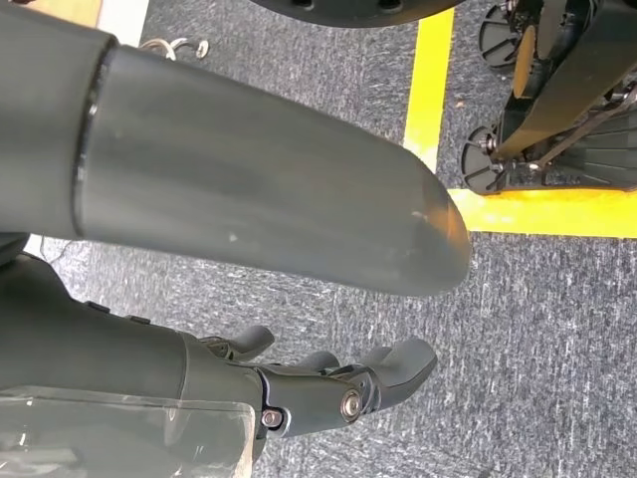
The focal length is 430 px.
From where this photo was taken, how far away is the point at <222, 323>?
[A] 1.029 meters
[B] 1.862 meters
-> A
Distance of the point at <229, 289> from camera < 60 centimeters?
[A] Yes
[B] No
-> B
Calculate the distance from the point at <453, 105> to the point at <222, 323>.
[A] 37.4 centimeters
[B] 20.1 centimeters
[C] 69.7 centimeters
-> C
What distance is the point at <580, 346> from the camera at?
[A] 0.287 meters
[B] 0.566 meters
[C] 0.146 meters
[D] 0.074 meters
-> B
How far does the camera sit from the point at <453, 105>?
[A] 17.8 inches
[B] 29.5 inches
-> B
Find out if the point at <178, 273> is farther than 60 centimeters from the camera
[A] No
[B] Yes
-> B
